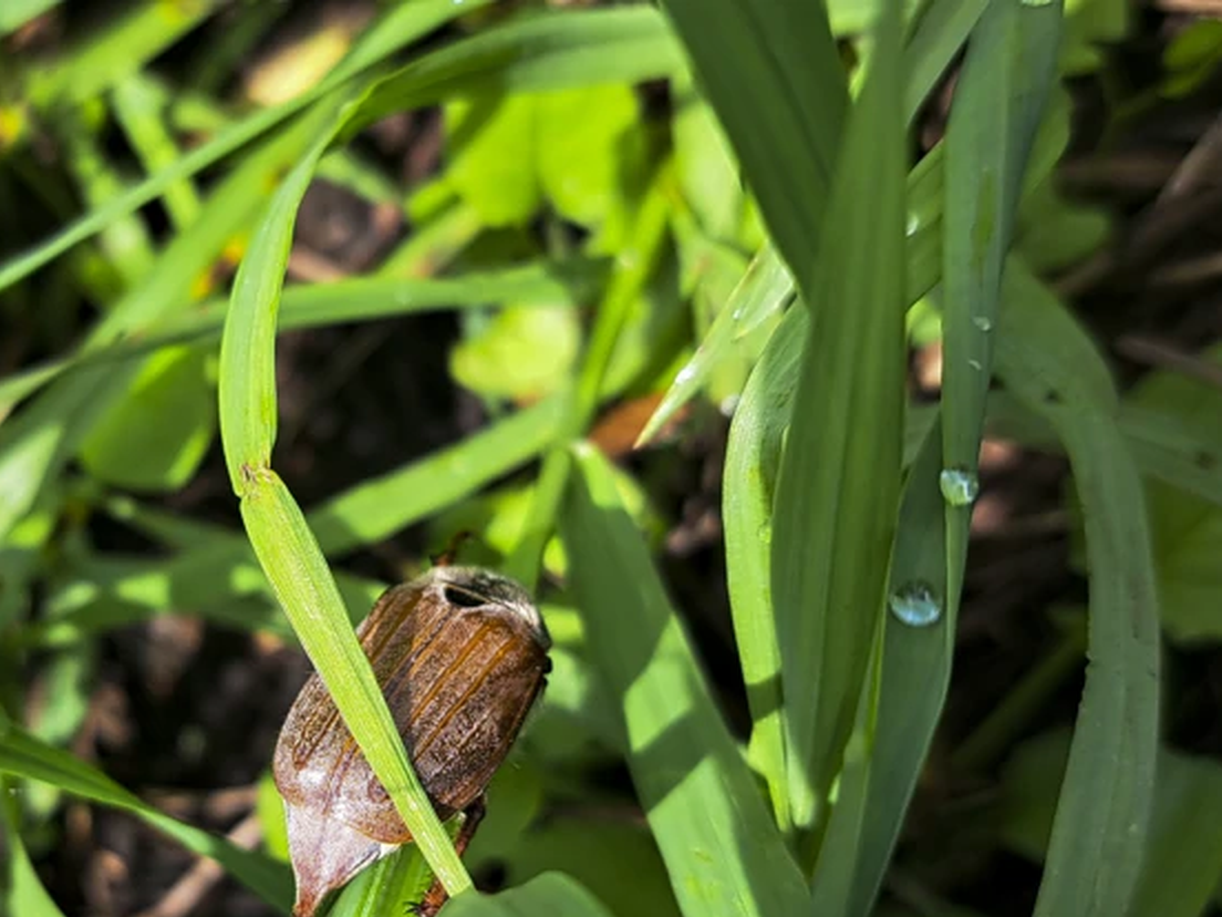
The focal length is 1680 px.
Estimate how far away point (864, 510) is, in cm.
9.4
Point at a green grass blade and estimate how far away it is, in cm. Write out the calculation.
Position in the image: (286, 519)
Edges: (319, 114), (452, 891)
Size in pixels = sqrt((452 - 319)^2 + (891 - 114)^2) = 788 px
True size: about 4.6 cm
Depth = focal length * true size / size in pixels = 1680 * 4.6 / 788 = 9.8 cm
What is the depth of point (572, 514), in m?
0.133
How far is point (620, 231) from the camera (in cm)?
15.4
